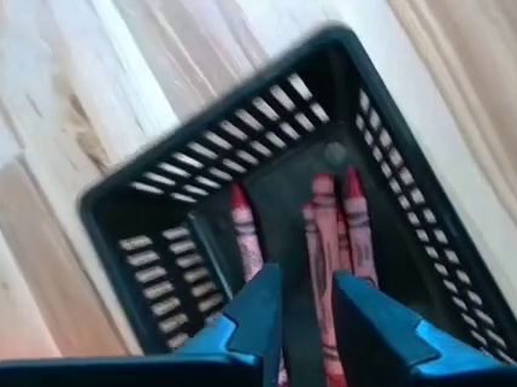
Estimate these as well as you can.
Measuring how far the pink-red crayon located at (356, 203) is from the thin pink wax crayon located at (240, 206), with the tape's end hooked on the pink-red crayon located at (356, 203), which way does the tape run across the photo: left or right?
left
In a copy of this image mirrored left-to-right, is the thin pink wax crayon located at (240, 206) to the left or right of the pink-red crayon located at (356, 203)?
right
